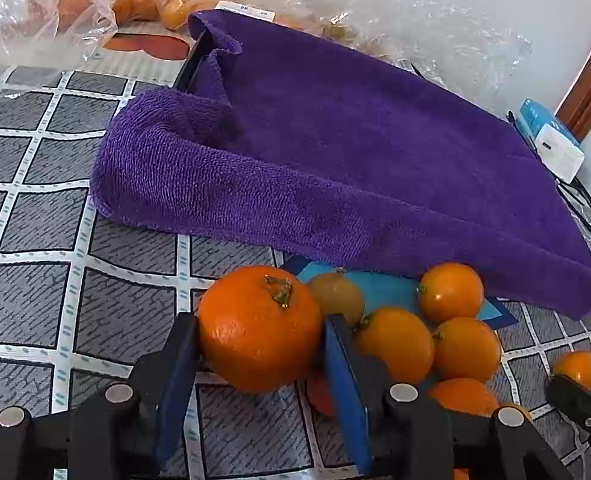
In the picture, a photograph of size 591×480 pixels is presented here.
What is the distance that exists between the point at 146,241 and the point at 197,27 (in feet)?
0.665

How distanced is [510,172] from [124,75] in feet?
1.170

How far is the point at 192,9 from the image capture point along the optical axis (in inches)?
11.41

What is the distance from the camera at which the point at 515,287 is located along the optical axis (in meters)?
0.201

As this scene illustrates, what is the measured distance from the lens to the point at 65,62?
0.185 metres

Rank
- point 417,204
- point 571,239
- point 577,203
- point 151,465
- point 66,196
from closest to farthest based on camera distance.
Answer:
point 151,465, point 66,196, point 417,204, point 571,239, point 577,203

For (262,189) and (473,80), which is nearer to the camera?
(262,189)

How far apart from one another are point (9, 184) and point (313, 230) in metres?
0.141

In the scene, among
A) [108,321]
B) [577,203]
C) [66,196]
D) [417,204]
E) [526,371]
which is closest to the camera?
[108,321]

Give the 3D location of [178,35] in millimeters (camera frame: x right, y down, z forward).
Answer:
(-106, -191, 294)

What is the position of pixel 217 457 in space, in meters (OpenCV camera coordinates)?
(-0.023, 0.069, 0.101)

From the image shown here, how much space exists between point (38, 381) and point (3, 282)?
0.043 meters

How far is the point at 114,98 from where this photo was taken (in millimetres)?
187

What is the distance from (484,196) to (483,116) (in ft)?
0.405

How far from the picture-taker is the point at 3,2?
163mm

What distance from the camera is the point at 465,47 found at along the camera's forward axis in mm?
379

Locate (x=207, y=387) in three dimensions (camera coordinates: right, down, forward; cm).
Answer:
(-2.9, 5.0, 11.6)

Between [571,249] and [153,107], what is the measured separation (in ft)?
1.050

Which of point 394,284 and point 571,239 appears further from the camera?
point 571,239

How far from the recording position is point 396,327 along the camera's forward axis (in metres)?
0.130

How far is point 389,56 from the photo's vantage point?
0.334m

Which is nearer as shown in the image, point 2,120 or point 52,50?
point 2,120

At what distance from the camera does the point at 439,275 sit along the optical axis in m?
0.165
